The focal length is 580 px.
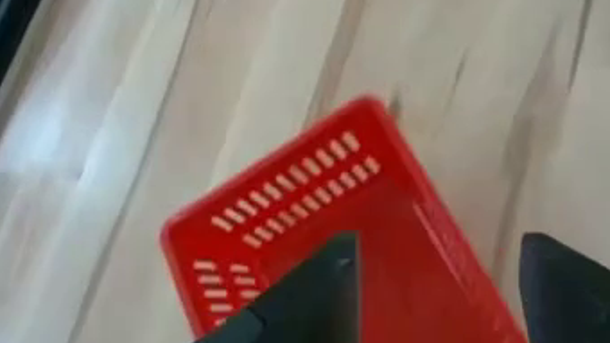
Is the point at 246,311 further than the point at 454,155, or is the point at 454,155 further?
the point at 454,155

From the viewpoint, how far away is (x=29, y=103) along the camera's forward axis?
404mm

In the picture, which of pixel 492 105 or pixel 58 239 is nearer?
pixel 492 105

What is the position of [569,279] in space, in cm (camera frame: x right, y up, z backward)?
(3.8, -1.6, -8.0)

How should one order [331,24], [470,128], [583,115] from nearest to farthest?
1. [583,115]
2. [470,128]
3. [331,24]

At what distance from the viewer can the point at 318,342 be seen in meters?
0.071

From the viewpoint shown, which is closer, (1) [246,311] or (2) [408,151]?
(1) [246,311]

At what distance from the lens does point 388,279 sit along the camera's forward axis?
272 mm

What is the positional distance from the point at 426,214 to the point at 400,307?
0.045 metres

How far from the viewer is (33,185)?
0.382 meters

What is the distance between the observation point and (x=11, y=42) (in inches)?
16.55

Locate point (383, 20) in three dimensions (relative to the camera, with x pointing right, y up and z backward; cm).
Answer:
(4.4, 8.3, -31.4)

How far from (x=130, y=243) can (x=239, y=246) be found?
3.27 inches

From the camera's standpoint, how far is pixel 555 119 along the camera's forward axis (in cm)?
26.1

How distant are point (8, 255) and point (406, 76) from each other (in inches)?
10.21

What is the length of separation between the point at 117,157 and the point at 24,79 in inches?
4.09

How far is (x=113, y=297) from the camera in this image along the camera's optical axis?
1.099 feet

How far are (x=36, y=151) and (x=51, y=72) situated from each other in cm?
5.5

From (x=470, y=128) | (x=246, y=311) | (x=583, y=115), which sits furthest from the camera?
(x=470, y=128)

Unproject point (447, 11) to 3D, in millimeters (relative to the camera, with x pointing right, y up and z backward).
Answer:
(76, 85, -300)

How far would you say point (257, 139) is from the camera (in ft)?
1.069

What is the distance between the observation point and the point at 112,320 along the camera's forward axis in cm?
33.1

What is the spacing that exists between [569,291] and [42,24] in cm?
42.0
